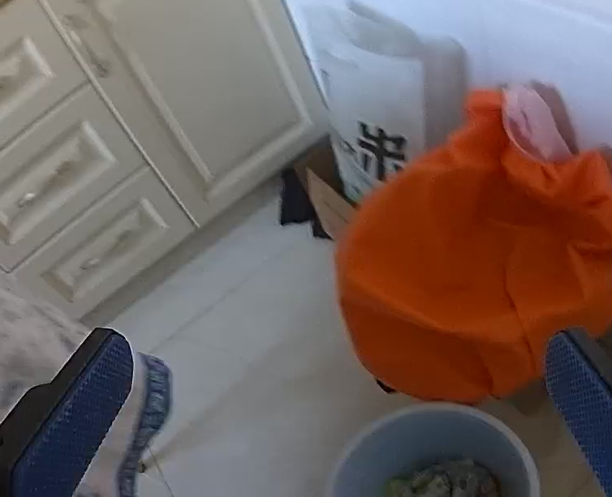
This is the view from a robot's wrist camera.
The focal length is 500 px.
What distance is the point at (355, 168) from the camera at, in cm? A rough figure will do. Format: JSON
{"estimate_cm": 79}

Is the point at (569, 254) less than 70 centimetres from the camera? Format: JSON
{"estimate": true}

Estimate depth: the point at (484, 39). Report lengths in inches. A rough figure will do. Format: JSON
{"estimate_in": 21}

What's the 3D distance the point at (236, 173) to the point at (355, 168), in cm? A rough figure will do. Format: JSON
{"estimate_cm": 42}

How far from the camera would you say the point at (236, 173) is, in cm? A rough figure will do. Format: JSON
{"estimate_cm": 114}

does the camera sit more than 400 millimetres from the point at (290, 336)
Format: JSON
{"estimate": true}

